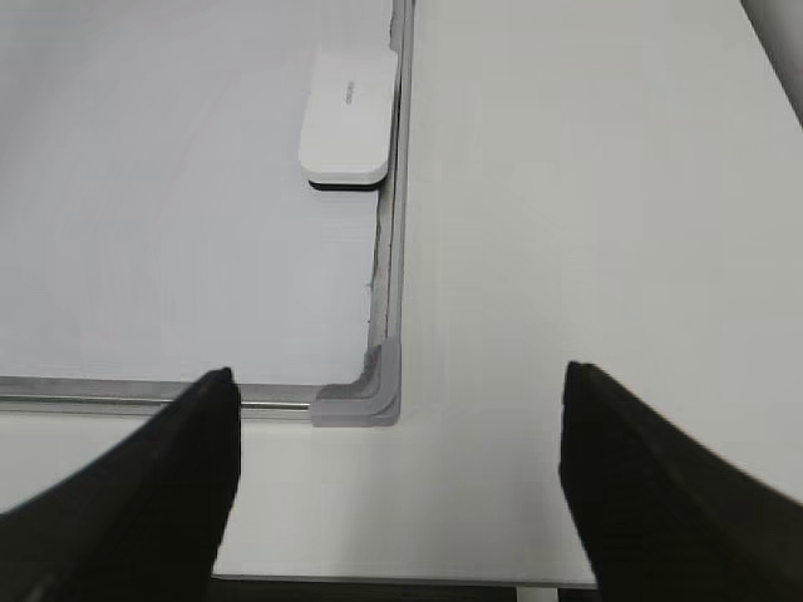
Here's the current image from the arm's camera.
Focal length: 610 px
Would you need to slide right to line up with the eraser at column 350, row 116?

No.

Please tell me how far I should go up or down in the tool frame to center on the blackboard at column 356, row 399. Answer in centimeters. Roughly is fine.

Shift 12 cm down.

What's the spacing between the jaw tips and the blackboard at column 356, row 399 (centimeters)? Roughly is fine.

I estimate 22 cm.

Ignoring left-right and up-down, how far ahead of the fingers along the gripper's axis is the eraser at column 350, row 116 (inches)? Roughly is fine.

Around 14 in to go.

